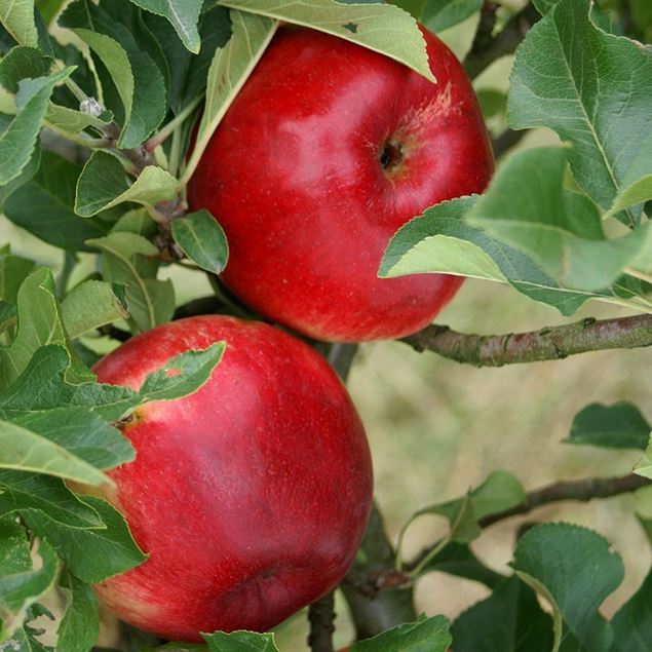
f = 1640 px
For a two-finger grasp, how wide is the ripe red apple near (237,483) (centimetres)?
7.7 centimetres.
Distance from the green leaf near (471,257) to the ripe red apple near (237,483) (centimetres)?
8.7 centimetres.
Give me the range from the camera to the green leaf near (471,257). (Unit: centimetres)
35.5 centimetres.
